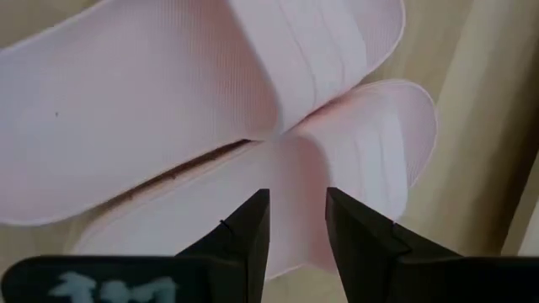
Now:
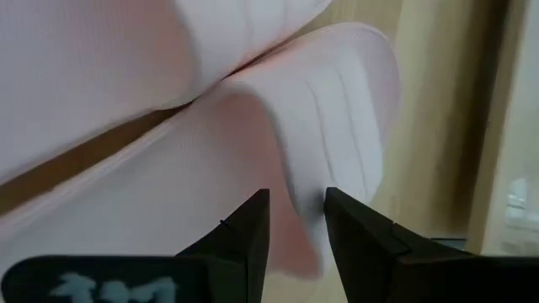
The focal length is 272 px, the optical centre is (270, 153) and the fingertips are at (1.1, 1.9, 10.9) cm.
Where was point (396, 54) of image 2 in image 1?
[437, 106]
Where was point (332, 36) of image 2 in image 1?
[379, 94]
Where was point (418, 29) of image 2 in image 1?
[468, 79]
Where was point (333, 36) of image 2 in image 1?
[379, 94]
